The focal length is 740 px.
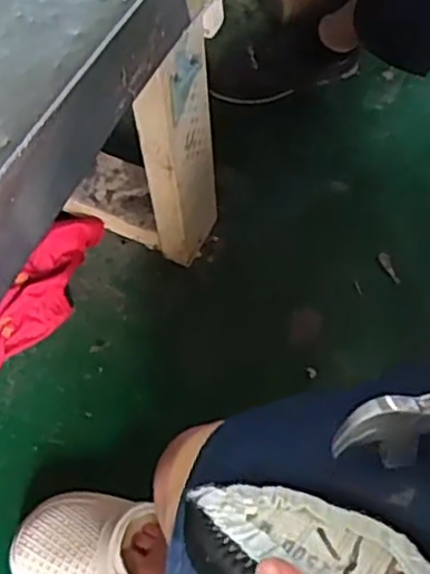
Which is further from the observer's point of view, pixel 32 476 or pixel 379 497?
pixel 32 476

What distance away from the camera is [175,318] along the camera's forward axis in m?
1.09

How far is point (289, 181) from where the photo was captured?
1.20 meters

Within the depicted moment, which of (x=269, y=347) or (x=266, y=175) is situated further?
(x=266, y=175)

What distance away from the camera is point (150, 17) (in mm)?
424

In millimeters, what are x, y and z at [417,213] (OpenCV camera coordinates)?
(310, -115, 1162)

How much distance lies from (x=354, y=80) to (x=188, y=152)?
510 mm

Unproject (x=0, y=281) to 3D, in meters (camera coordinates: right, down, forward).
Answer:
(-0.107, -0.003, 0.363)

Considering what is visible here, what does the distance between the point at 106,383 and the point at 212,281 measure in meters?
0.22

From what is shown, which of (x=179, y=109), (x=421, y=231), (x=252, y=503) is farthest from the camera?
(x=421, y=231)

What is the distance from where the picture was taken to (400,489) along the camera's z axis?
16.18 inches

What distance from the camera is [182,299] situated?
3.612ft

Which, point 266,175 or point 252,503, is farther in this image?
point 266,175

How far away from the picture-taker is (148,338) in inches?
42.44

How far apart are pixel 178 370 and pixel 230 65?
0.55 meters

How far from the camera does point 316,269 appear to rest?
1.12 meters

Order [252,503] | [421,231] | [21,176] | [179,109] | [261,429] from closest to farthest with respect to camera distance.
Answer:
[21,176] < [252,503] < [261,429] < [179,109] < [421,231]

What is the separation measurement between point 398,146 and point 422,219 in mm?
148

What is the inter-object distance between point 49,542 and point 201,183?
477 millimetres

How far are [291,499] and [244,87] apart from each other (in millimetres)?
977

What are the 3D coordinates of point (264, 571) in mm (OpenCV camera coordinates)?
(22, 130, 357)

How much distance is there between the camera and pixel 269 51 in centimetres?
129.0

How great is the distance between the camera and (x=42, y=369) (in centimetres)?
106.7
